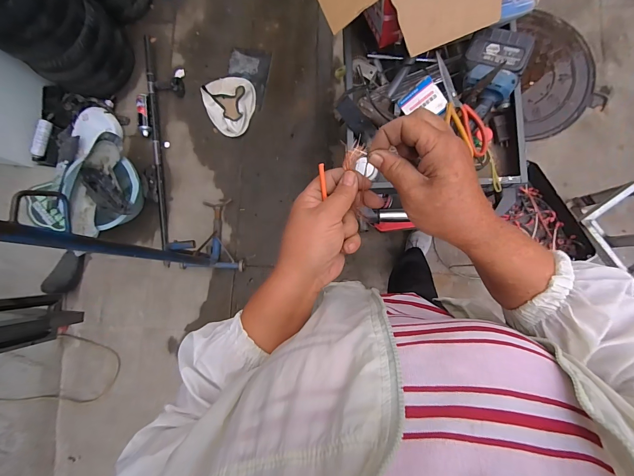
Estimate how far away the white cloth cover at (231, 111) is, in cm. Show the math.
Opposite edges: (228, 76), (228, 137)
True size ≈ 27.9 cm
Size in pixels = 137 - 76 = 61 px
Focal length ≈ 310 px
Distance = focal length · true size / size in pixels = 310 · 27.9 / 61 = 141.8 cm
